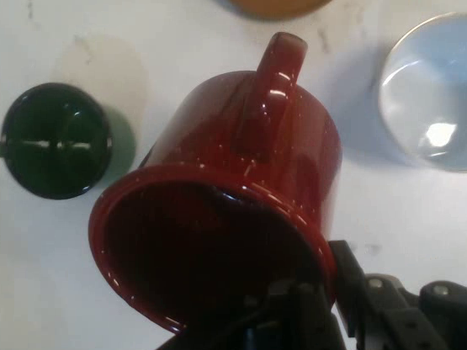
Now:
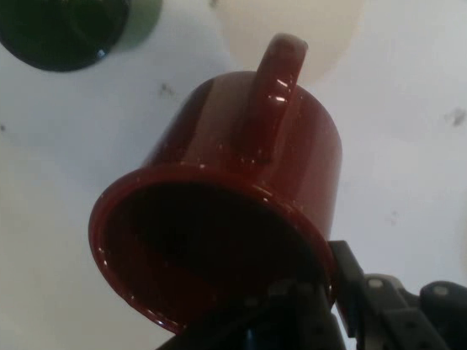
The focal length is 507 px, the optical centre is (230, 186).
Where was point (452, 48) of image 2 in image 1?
[342, 198]
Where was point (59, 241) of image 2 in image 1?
[36, 337]
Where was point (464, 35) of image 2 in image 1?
[350, 190]
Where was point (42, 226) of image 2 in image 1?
[24, 322]
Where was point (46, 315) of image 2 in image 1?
out of view
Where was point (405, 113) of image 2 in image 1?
hidden
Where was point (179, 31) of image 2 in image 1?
hidden
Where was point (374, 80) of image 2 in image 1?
hidden
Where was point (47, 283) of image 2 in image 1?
out of view
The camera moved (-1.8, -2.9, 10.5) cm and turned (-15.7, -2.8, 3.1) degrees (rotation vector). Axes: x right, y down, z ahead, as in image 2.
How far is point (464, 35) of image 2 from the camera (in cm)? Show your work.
Match in image 1: (350, 190)
Lens distortion: small
With the camera's turn undone = (350, 190) rotated by (15.7, 2.8, -3.1) degrees = (378, 39)
Parallax in x = 378 - 464 = -86 px
Pixels from centre = 378 - 230 = 148 px
Depth = (focal length * move right - pixels from centre * move ahead) / parallax = (507 * (-1.8) - 148 * 10.5) / (-86) = (-912.6 - 1554) / (-86) = -2466.6 / (-86) = 28.7 cm
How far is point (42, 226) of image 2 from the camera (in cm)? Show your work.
Match in image 1: (24, 322)
Lens distortion: small
With the camera's turn undone = (24, 322) rotated by (15.7, 2.8, -3.1) degrees = (63, 188)
Parallax in y = 188 - 226 = -38 px
Pixels from centre = 188 - 186 = 2 px
Depth = (focal length * move down - pixels from centre * move ahead) / parallax = (507 * (-2.9) - 2 * 10.5) / (-38) = (-1470.3 - 21) / (-38) = -1491.3 / (-38) = 39.2 cm
